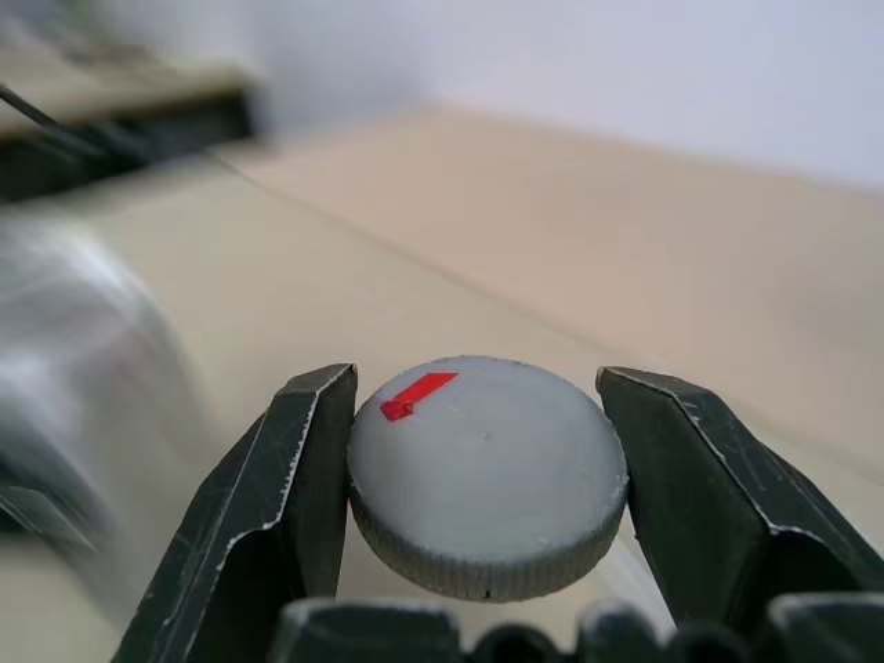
For the round grey lid at [486, 477], the width is 4.3 centimeters.
